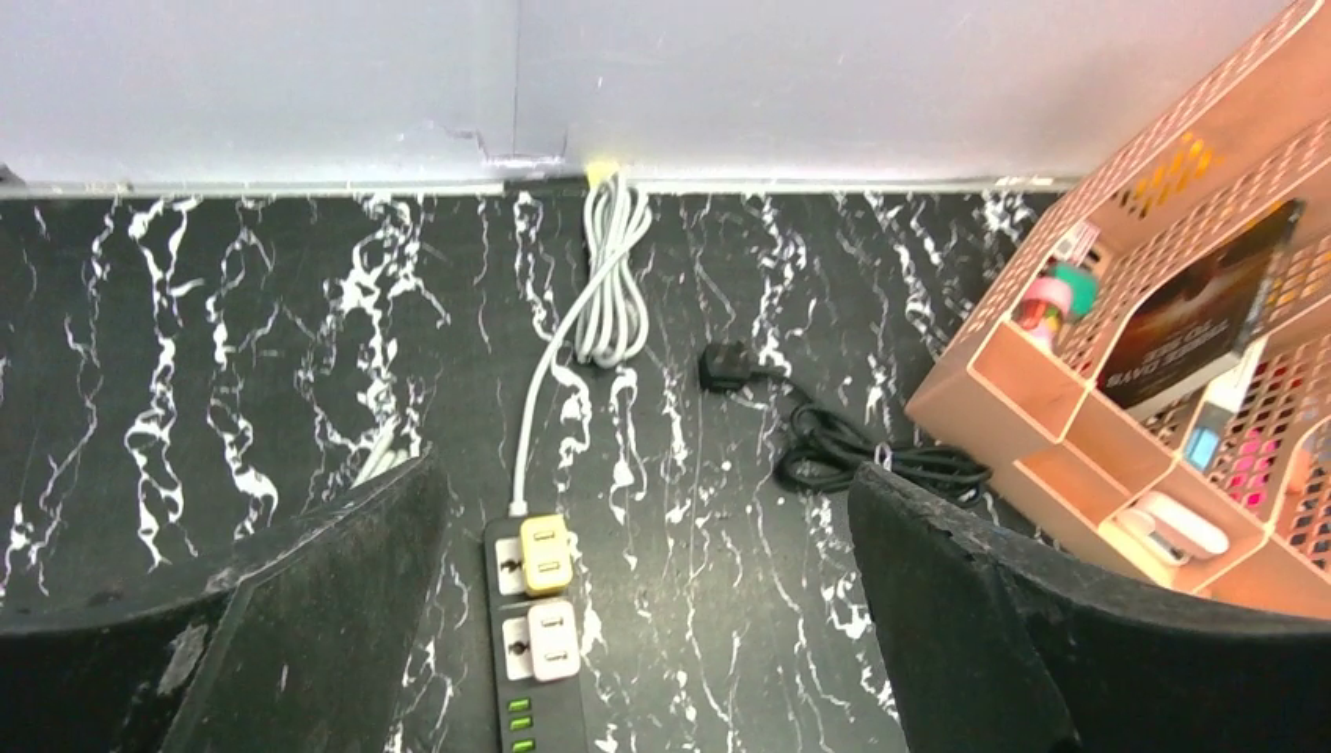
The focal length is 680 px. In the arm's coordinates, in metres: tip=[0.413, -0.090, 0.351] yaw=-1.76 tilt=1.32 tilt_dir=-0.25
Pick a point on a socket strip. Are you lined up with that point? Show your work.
Socket strip: pixel (539, 717)
Going straight down, the gripper lands at: (543, 605)
Offset right in the image ≈ 0.005 m
Offset up in the image ≈ -0.058 m
Image right, in the arm's axes = (cos(yaw), sin(yaw)) = (cos(-1.76), sin(-1.76)) = (-0.188, -0.982)
Image up, in the arm's axes = (-sin(yaw), cos(yaw)) = (0.982, -0.188)
Move = offset right · image right + offset up · image up = 0.005 · (-0.188, -0.982) + (-0.058) · (0.982, -0.188) = (-0.058, 0.006) m
Goal = tip + move = (0.413, -0.090) + (-0.058, 0.006) = (0.355, -0.084) m
Distance to move = √((-0.058)² + 0.006²) = 0.058 m
Lined up (within 0.02 m)? 0.058 ≥ 0.02, so no
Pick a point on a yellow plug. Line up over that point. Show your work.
Yellow plug: pixel (542, 534)
Going straight down, the gripper lands at: (543, 605)
Offset right in the image ≈ -0.003 m
Offset up in the image ≈ 0.039 m
Image right, in the arm's axes = (cos(yaw), sin(yaw)) = (cos(-1.76), sin(-1.76)) = (-0.188, -0.982)
Image up, in the arm's axes = (-sin(yaw), cos(yaw)) = (0.982, -0.188)
Move = offset right · image right + offset up · image up = -0.003 · (-0.188, -0.982) + 0.039 · (0.982, -0.188) = (0.039, -0.004) m
Goal = tip + move = (0.413, -0.090) + (0.039, -0.004) = (0.452, -0.094) m
Distance to move = √(0.039² + (-0.004)²) = 0.039 m
Lined up already (within 0.02 m)? 0.039 ≥ 0.02, so no
